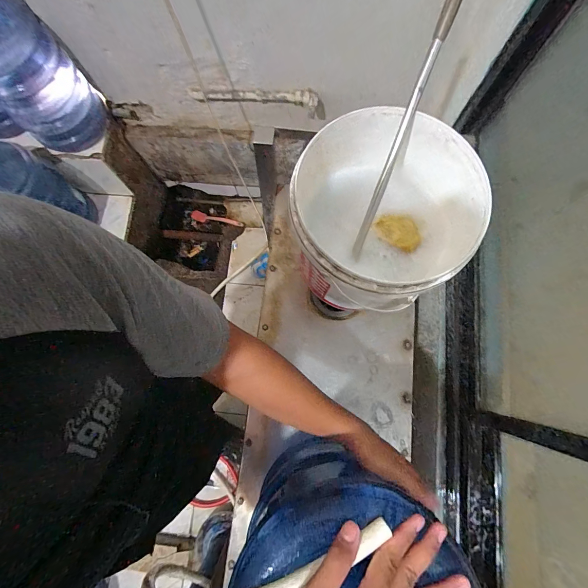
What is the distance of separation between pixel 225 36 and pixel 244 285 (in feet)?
2.922

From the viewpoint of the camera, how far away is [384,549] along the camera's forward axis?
292 mm

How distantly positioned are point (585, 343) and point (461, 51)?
809 millimetres

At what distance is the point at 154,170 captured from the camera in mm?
1383

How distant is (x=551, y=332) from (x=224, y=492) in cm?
129.5

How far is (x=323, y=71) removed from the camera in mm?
1038

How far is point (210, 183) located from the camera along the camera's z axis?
1.436 meters

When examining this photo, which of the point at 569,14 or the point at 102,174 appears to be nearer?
the point at 569,14

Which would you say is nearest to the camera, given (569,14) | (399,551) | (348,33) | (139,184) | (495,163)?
(399,551)

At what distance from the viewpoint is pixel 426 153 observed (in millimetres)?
564

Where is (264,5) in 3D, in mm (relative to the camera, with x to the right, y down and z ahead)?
(-74, -721, 788)

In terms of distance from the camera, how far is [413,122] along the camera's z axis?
533 millimetres

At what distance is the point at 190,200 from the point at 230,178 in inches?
14.13

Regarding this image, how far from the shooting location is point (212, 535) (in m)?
1.180

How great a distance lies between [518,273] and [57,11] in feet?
3.987

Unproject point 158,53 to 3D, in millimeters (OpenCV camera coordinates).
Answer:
(-379, -669, 879)

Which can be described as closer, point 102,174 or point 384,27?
point 384,27

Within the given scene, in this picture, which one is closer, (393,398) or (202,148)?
(393,398)

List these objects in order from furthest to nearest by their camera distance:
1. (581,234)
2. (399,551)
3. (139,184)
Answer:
(139,184)
(581,234)
(399,551)

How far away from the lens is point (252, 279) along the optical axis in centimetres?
145.8

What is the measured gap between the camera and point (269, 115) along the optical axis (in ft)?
3.502

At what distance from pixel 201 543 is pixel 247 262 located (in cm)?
112.4

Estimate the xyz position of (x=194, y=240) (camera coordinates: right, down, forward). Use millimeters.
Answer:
(-504, -268, 1592)
